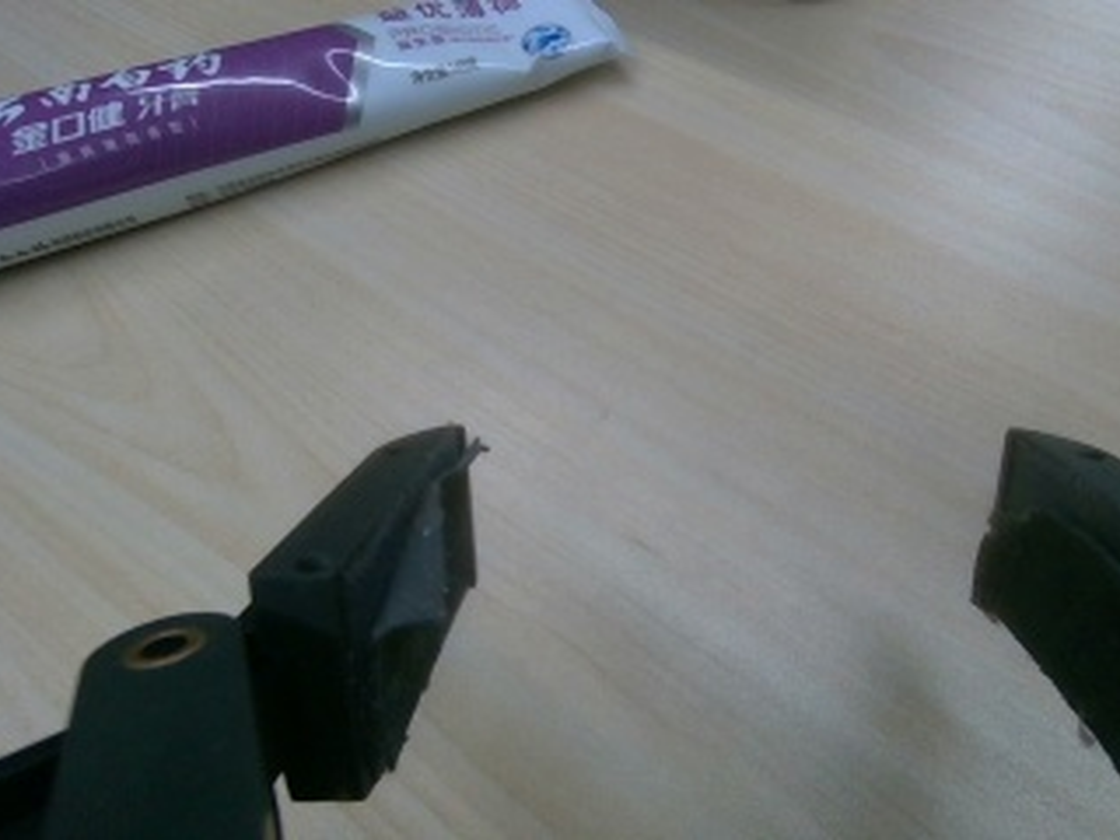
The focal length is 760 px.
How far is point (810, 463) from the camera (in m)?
0.142
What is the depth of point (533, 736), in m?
0.118
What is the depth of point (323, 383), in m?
0.154
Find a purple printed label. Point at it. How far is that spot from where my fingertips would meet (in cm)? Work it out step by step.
Where the fingertips would meet: at (720, 463), depth ≈ 11.2 cm
Purple printed label: at (40, 152), depth ≈ 15.6 cm
Forward = object depth - fingertip depth = 15.6 - 11.2 = 4.4 cm
Right of the fingertips ≈ -13.7 cm
Down from the fingertips ≈ -6.2 cm
Total distance = √(forward² + right² + down²) = √(4.4² + (-13.7)² + (-6.2)²) = 15.7 cm
